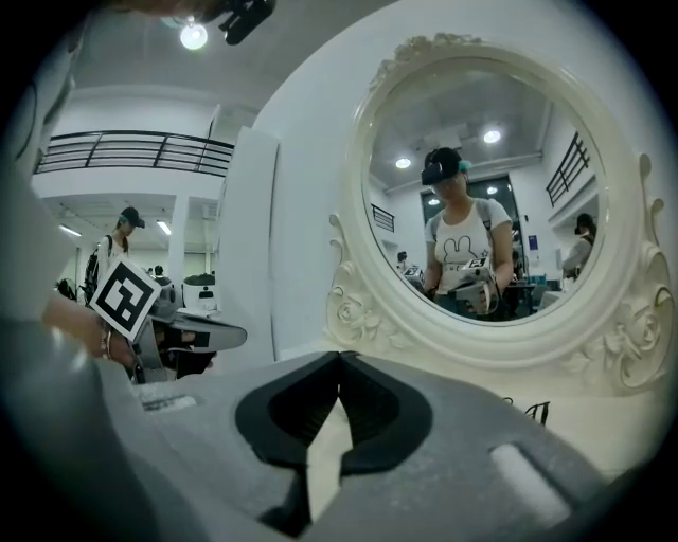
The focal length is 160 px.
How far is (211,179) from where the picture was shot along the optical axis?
2140mm

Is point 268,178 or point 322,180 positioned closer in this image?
point 322,180

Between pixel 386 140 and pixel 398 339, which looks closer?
pixel 398 339

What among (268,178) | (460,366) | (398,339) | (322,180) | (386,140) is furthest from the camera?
(268,178)

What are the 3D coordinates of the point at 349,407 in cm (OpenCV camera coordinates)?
(0.6, 9.1, 8.7)

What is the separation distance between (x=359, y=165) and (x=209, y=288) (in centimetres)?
200.6

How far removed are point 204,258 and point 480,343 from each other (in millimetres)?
4924

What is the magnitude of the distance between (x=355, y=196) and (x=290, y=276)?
43.0 centimetres

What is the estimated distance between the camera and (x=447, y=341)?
7.58 inches

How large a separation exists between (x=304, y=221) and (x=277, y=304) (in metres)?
0.433

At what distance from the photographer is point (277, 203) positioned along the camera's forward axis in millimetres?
784

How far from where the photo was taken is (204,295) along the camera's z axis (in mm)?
1495

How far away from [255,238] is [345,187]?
610 mm

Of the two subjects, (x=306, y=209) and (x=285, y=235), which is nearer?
(x=306, y=209)

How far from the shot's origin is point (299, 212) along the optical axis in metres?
0.602

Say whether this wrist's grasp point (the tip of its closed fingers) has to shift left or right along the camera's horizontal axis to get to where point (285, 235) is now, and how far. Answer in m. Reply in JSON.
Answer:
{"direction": "left", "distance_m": 0.240}

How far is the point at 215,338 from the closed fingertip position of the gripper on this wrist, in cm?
15.2

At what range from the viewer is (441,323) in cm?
20.4

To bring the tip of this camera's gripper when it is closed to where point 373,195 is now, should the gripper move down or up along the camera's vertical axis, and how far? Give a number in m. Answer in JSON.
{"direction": "up", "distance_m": 0.228}

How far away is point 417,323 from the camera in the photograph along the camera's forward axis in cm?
22.7

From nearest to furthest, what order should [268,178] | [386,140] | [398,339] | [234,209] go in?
[398,339]
[386,140]
[234,209]
[268,178]

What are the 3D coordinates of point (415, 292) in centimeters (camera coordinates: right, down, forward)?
(12.8, 3.7, 25.6)

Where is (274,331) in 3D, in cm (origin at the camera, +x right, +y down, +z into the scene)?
(-34.7, 32.4, 78.4)

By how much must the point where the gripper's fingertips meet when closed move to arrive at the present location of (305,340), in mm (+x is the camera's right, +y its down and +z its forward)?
(-121, 204, 450)

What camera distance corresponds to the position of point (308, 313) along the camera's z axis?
0.539 metres

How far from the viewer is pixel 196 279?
4.912ft

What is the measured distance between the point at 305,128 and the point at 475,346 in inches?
38.13
